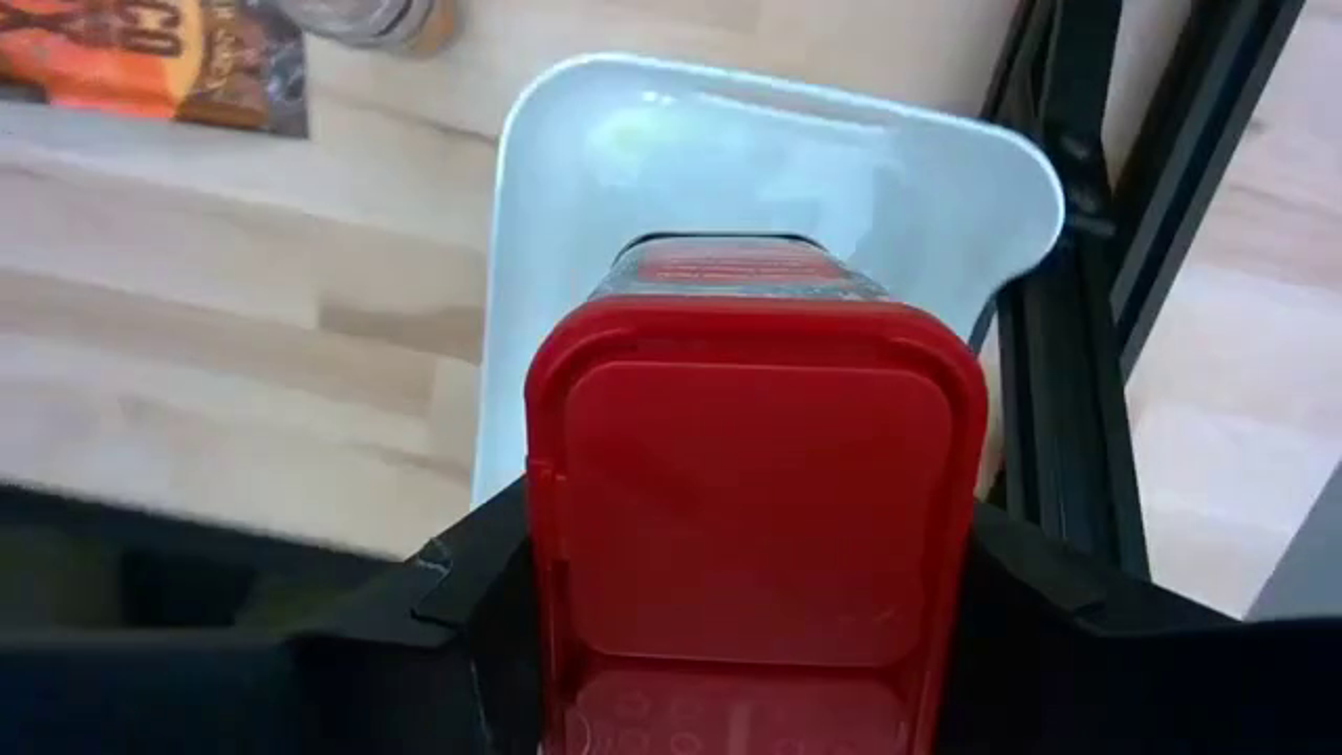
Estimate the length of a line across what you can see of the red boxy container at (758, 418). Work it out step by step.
Real size ≈ 4.6 cm
Edge pixels: (529, 497), (971, 497)
Size in the image = 971 − 529 = 442 px
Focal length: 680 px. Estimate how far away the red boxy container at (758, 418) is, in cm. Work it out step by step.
Distance = focal length × real size ÷ size in the image = 680 × 4.6 ÷ 442 = 7.1 cm
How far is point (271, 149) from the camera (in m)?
0.24
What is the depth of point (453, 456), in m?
0.29
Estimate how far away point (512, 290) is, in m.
0.18
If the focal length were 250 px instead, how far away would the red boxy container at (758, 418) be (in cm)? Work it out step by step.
Distance = focal length × real size ÷ size in the image = 250 × 4.6 ÷ 442 = 2.6 cm
